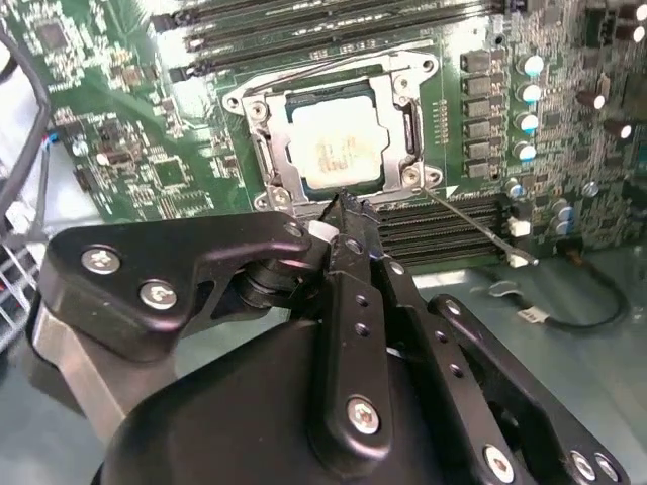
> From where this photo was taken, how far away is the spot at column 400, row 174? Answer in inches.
8.2
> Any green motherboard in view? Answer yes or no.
Yes
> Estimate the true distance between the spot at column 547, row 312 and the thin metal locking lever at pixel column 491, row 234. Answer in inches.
1.9
